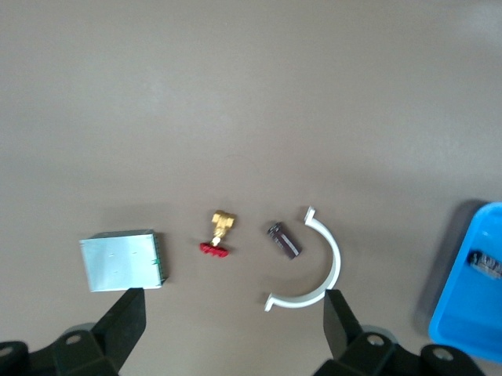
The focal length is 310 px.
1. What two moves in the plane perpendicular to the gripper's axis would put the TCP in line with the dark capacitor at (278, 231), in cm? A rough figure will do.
right by 5 cm; down by 4 cm
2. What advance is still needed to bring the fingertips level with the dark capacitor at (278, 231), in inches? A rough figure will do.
14 in
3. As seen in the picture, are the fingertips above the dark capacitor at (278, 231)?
no
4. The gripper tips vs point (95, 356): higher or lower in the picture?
higher
